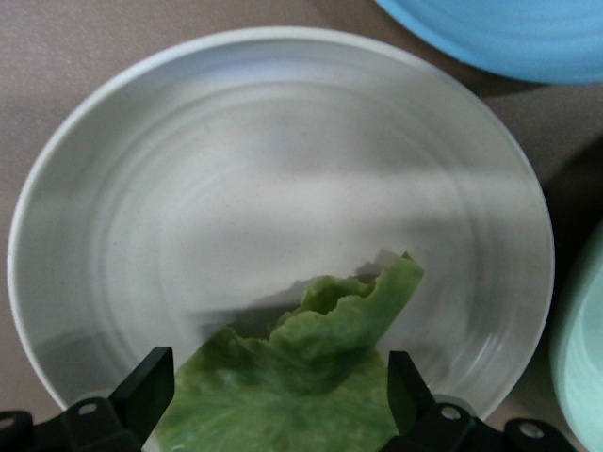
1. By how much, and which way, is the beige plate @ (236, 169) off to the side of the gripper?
For the beige plate: 1.4 centimeters left.
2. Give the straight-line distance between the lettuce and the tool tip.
Distance is 1.7 centimeters.
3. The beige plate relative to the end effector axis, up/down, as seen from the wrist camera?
8.7 centimeters up in the wrist view.
